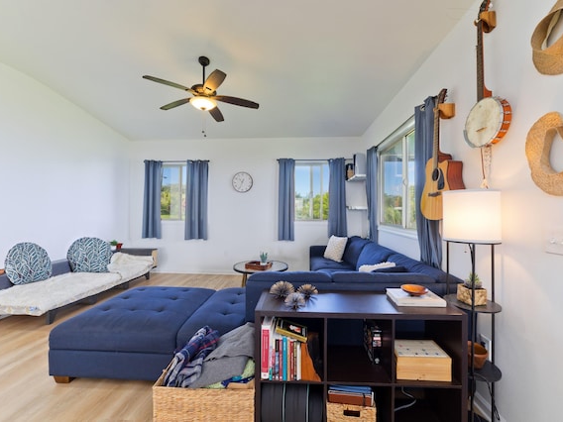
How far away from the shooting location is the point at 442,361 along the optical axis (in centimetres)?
121

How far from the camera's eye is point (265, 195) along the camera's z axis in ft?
15.7

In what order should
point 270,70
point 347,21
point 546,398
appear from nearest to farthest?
point 546,398, point 347,21, point 270,70

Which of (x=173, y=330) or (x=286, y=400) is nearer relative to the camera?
(x=286, y=400)

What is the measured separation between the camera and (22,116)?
10.5ft

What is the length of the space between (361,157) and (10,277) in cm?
480

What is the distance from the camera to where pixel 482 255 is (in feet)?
5.02

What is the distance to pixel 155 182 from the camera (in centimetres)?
496

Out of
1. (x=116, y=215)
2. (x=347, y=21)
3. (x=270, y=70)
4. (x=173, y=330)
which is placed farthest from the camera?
(x=116, y=215)

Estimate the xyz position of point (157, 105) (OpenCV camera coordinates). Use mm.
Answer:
(-1850, -1579, 3842)

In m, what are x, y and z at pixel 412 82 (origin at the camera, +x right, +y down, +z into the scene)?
(1.37, -1.33, 2.60)

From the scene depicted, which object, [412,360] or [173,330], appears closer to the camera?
[412,360]

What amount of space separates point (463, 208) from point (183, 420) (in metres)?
1.77

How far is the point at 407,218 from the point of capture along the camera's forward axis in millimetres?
2848

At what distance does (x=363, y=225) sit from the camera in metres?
4.61

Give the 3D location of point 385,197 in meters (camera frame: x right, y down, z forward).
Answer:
(1.53, -0.20, 3.68)

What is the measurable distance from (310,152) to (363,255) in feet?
7.50

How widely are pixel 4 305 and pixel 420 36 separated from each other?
15.2 feet

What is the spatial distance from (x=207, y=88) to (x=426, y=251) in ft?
8.25

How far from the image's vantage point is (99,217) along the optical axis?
4430mm

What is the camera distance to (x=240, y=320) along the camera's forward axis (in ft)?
6.07

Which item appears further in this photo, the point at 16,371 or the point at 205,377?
the point at 16,371

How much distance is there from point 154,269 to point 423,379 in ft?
15.9
